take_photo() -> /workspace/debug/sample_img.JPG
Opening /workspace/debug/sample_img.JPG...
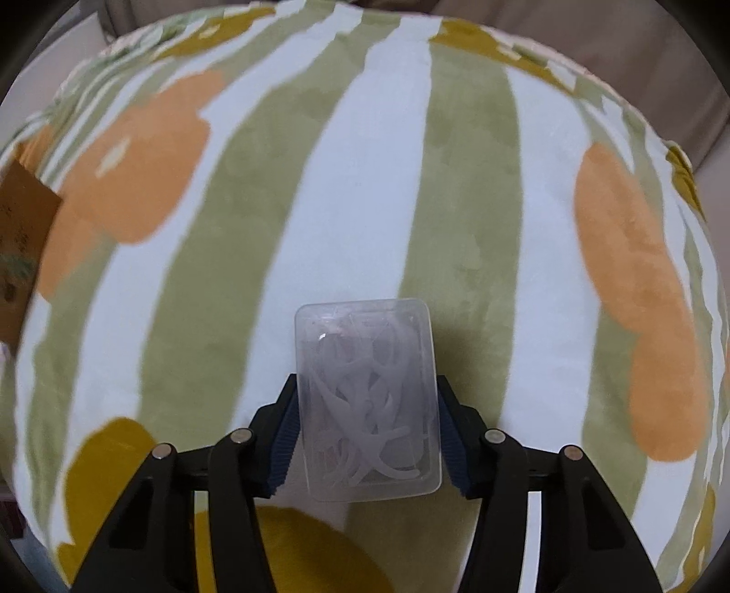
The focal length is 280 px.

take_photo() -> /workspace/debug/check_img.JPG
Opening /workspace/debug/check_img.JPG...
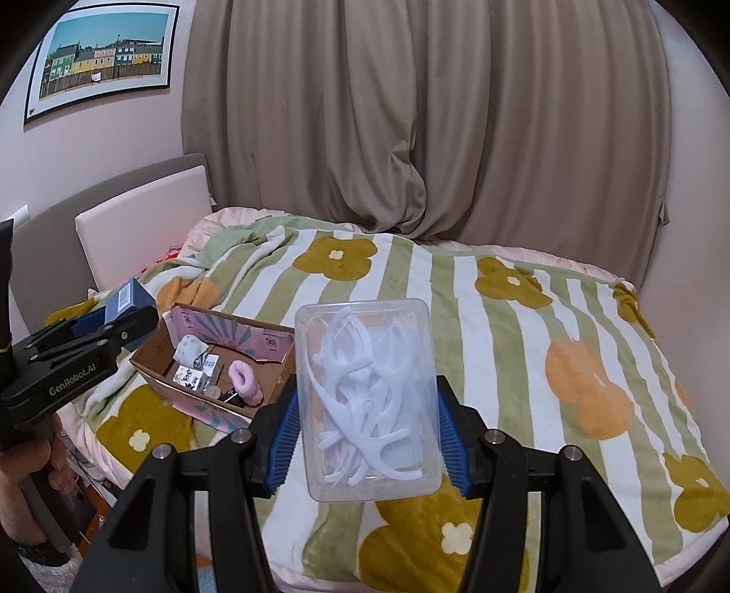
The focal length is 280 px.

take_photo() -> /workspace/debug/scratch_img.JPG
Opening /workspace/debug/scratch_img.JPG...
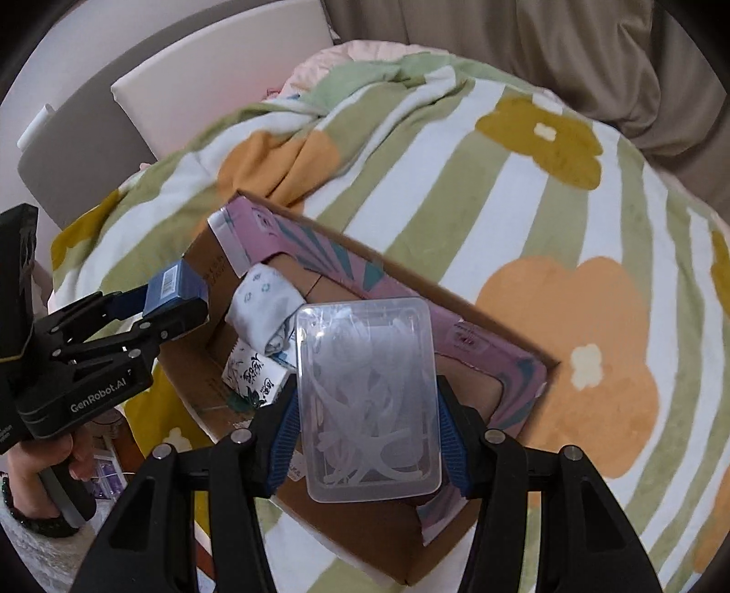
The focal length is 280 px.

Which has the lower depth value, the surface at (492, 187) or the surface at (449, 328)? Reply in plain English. Between the surface at (492, 187) and the surface at (449, 328), the one more in the foreground is the surface at (449, 328).
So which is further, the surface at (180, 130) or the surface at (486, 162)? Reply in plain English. Measured from the camera, the farther of the surface at (180, 130) and the surface at (486, 162) is the surface at (180, 130).
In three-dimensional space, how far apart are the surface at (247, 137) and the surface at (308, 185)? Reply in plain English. From the surface at (247, 137) to the surface at (308, 185) it is 124 mm.
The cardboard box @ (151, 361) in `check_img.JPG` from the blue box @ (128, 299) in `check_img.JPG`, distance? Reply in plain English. The cardboard box @ (151, 361) in `check_img.JPG` and the blue box @ (128, 299) in `check_img.JPG` are 397 mm apart.
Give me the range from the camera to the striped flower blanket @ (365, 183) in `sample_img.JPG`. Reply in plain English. The depth of the striped flower blanket @ (365, 183) in `sample_img.JPG` is 160 mm.
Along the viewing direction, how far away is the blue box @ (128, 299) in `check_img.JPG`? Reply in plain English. Looking through the camera, the blue box @ (128, 299) in `check_img.JPG` is about 149 mm away.
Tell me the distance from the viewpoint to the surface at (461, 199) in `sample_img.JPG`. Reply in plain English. The estimated depth of the surface at (461, 199) in `sample_img.JPG` from the camera is 159 mm.
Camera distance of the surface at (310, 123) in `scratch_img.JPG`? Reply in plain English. The surface at (310, 123) in `scratch_img.JPG` appears at a camera distance of 368 mm.
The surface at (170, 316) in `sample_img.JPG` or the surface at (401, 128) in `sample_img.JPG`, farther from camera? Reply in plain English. Of the pair the surface at (170, 316) in `sample_img.JPG` and the surface at (401, 128) in `sample_img.JPG`, the one farther out is the surface at (401, 128) in `sample_img.JPG`.
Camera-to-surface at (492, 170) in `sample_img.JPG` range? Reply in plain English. The range from the camera to the surface at (492, 170) in `sample_img.JPG` is 159 mm.
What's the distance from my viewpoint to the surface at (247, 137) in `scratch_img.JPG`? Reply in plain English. Looking through the camera, the surface at (247, 137) in `scratch_img.JPG` is about 325 mm away.
